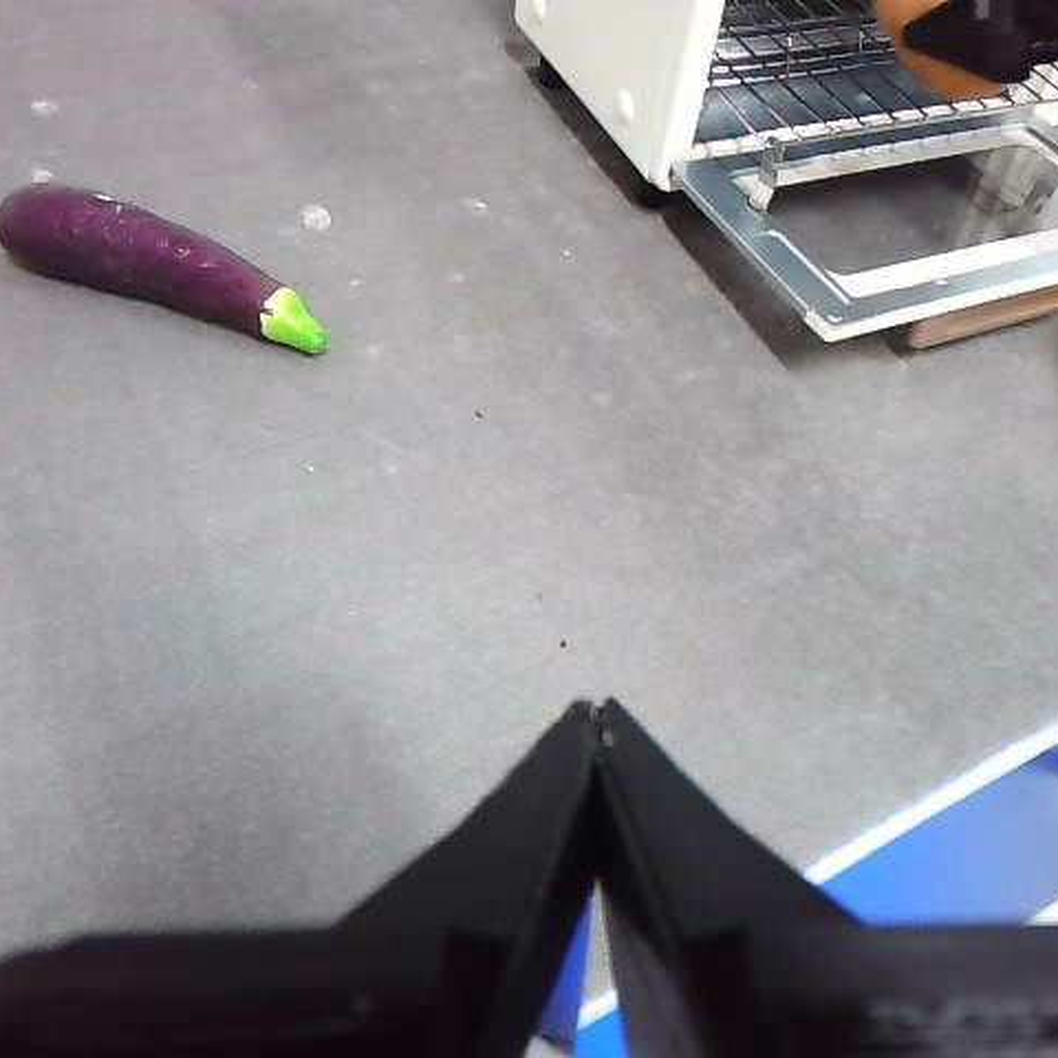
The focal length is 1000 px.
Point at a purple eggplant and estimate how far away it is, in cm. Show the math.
Location: (84, 236)
Endpoints: (155, 300), (177, 226)
Apparent size = sqrt((177 - 155)**2 + (300 - 226)**2) = 77 px
Real size ~ 3.7 cm
Depth = focal length * real size / apparent size = 1000 * 3.7 / 77 = 48.1 cm
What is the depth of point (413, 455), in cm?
46.3
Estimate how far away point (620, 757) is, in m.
0.110
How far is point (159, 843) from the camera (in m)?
0.340
